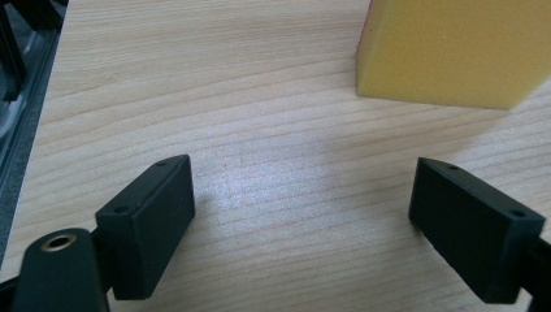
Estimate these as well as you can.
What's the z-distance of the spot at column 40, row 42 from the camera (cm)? Close to 110 centimetres.
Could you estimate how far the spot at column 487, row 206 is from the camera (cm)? 6 centimetres or so.
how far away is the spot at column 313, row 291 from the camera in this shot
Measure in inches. The depth is 4 inches.
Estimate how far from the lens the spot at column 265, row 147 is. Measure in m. Estimated at 0.12 metres.
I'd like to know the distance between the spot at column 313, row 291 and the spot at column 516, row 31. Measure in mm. Around 109 millimetres, point to point.
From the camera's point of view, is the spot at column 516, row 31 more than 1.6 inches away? yes
